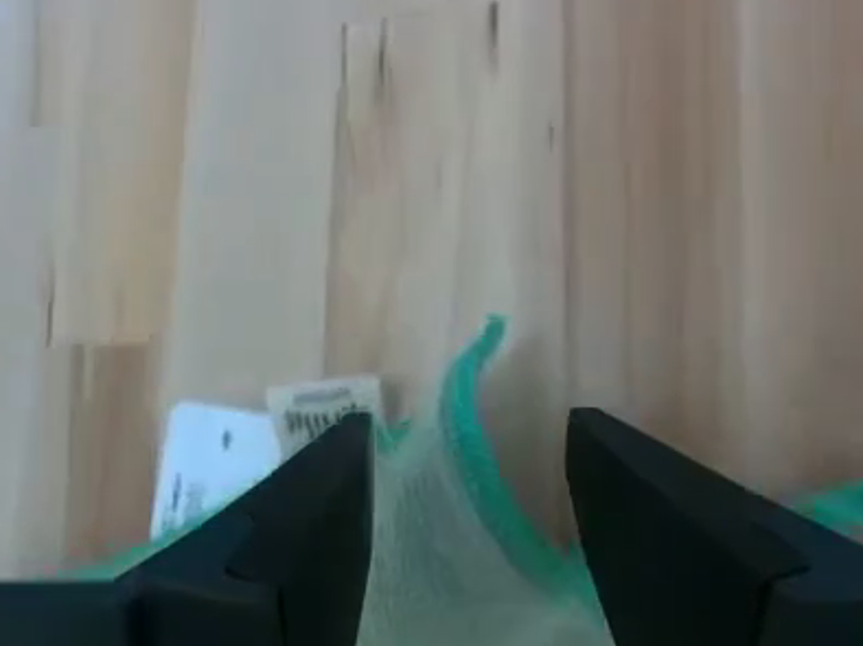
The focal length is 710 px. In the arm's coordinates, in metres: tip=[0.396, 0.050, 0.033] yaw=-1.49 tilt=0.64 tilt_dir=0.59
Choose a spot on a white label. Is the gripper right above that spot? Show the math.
White label: pixel (215, 463)
Spot straight below the gripper: (515, 446)
Gap right in the image: about -0.070 m
Gap up in the image: about -0.004 m
Image right, in the arm's axes = (cos(yaw), sin(yaw)) = (cos(-1.49), sin(-1.49)) = (0.081, -0.997)
Image up, in the arm's axes = (-sin(yaw), cos(yaw)) = (0.997, 0.081)
Move = gap right * image right + gap up * image up = -0.070 * (0.081, -0.997) + (-0.004) * (0.997, 0.081) = (-0.010, 0.069) m
New position = tip + move = (0.396, 0.050) + (-0.010, 0.069) = (0.386, 0.119) m
Distance to move = sqrt((-0.010)^2 + 0.069^2) = 0.070 m
Lined up (within 0.02 m)? 0.070 >= 0.02, so no
